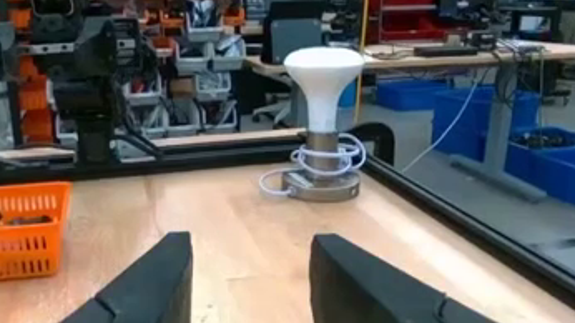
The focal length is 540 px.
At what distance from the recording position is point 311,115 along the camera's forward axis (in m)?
0.67

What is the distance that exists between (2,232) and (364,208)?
1.291ft

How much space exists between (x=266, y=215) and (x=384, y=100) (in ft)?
12.45

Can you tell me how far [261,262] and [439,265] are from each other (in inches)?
6.38

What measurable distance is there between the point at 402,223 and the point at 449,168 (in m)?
2.90

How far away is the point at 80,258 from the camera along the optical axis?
0.50 m

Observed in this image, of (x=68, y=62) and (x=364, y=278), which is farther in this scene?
(x=68, y=62)

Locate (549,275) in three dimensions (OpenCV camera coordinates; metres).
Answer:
(0.213, 0.094, 0.487)

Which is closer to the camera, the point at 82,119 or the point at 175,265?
the point at 175,265

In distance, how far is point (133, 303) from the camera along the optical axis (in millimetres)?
70

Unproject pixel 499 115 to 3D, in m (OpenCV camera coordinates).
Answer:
(1.115, -0.247, 3.107)

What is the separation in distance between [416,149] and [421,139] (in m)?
0.17

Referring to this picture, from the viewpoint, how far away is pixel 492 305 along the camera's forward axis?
0.46 m

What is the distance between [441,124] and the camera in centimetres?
353.2

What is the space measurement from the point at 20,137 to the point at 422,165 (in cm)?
235.3

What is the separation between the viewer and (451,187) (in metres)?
3.12

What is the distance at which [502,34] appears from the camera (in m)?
3.43

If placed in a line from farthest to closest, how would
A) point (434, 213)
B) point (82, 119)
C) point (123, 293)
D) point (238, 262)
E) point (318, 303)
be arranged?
point (82, 119) > point (434, 213) > point (238, 262) > point (318, 303) > point (123, 293)

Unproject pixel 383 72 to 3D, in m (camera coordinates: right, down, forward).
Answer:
(0.412, -0.398, 2.499)

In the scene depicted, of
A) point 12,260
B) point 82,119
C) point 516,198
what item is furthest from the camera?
point 516,198

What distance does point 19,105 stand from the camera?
102.38 inches

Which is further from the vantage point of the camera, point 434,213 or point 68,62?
point 434,213

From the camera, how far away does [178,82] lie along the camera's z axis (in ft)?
7.67
